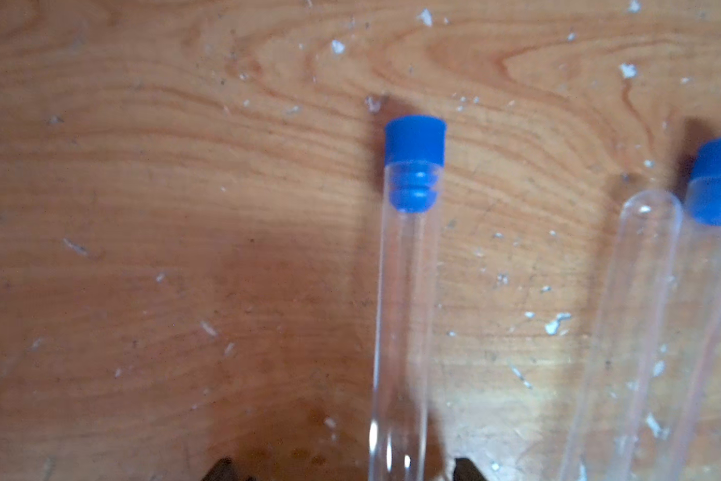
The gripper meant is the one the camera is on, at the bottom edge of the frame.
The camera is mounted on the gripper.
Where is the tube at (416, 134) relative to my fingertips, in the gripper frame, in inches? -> Right by 0.7 inches, then up by 3.1 inches, then forward by 1.2 inches
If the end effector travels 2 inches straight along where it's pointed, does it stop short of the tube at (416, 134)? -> No
